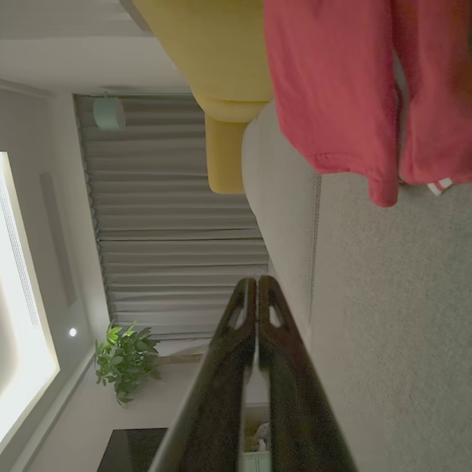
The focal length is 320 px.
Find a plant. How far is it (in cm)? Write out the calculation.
Position in the image: (126, 353)
Endpoints: (96, 368), (155, 360)
Size in the image = √((155 − 96)² + (368 − 360)²) = 60 px
True size ≈ 59.8 cm
Depth = focal length × true size ÷ size in the image = 320 × 59.8 ÷ 60 = 318.9 cm
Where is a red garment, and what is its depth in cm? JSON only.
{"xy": [334, 40], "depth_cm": 16.3}
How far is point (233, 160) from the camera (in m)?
2.788
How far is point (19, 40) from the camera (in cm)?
153.2
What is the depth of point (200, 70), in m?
0.884
